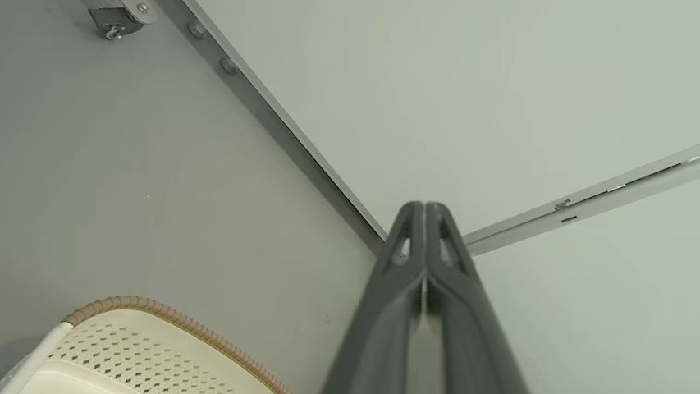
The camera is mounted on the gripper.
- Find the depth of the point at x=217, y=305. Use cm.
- 63.9 cm
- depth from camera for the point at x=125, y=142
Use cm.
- 62.5 cm
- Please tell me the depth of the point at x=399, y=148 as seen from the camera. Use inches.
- 32.5 in
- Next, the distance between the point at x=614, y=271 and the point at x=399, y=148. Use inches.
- 24.1 in
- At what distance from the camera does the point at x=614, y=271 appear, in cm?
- 89.4 cm
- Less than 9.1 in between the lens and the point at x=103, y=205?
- no
